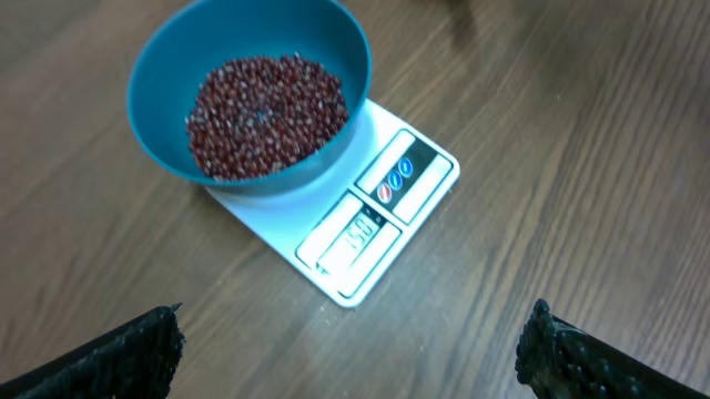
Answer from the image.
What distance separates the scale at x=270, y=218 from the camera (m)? 0.286
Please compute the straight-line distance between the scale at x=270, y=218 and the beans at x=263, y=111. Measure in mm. 87
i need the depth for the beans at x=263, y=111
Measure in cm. 29.1
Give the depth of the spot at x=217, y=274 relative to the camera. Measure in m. 0.294
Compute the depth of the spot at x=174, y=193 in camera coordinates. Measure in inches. 12.8
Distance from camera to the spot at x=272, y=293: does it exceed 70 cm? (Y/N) N.
